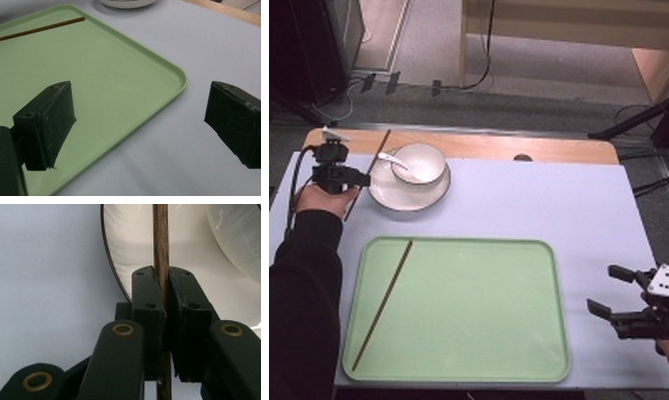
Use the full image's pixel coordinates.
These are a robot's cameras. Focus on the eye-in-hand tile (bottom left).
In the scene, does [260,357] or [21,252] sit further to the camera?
[21,252]

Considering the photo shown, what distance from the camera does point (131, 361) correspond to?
63mm

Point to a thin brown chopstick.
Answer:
(158, 225)

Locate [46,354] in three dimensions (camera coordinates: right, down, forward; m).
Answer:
(-0.046, 0.029, 0.147)

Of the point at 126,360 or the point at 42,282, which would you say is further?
the point at 42,282

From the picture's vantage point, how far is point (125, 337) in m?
0.071

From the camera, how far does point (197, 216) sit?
0.601 ft

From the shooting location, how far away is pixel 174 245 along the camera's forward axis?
17.5cm

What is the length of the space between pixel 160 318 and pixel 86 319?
8.4cm

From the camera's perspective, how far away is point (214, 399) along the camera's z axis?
0.243 feet

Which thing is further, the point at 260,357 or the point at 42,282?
the point at 42,282

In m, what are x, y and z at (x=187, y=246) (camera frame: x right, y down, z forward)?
(0.039, -0.038, 0.177)

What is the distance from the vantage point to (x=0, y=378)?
14.0 centimetres

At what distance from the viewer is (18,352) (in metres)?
0.144

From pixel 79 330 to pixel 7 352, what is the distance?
0.039 meters

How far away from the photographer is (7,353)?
0.143m

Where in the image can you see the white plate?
(144, 243)

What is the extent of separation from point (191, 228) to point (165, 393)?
12.4cm
